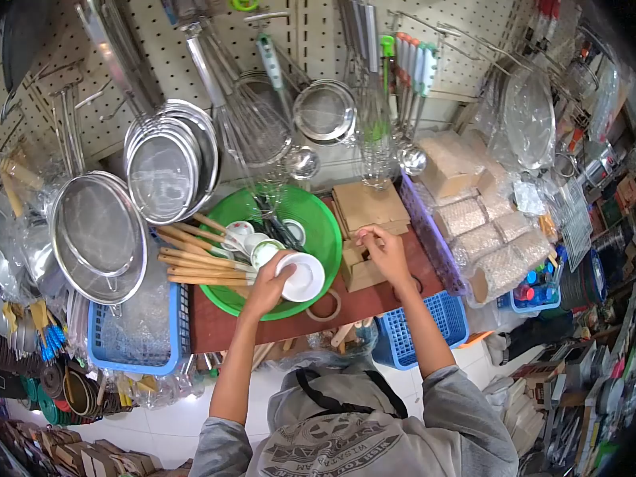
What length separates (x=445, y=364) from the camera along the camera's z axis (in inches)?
14.67

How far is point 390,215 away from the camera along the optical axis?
0.708 meters

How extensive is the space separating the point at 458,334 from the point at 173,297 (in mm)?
1185

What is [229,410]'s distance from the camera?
32.6 cm

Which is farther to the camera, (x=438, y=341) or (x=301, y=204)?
(x=301, y=204)

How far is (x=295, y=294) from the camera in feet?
1.459

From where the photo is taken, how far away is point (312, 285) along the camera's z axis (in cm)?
44.8

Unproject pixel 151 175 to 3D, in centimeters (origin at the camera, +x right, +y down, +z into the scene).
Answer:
(-23.9, -9.3, 28.5)

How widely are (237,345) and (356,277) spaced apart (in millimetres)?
314

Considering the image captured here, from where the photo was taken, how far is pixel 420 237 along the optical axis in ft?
2.339

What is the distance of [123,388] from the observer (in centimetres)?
63.8

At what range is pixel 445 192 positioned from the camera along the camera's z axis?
1.806 feet

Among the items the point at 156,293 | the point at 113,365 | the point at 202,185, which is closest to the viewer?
the point at 202,185

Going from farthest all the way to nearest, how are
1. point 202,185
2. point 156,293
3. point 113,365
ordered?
point 156,293, point 113,365, point 202,185

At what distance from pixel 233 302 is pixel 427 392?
0.443m

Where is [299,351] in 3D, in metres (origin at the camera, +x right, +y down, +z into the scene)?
(-0.072, 0.479, 0.955)

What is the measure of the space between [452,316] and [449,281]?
0.586 metres

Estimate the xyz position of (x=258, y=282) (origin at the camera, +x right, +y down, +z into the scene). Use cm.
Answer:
(-10.3, 7.7, 41.1)

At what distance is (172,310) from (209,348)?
6.29 inches

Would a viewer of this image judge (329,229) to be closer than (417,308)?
No

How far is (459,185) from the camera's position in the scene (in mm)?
539

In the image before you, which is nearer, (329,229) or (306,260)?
(306,260)

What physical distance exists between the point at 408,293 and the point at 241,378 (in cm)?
33.9
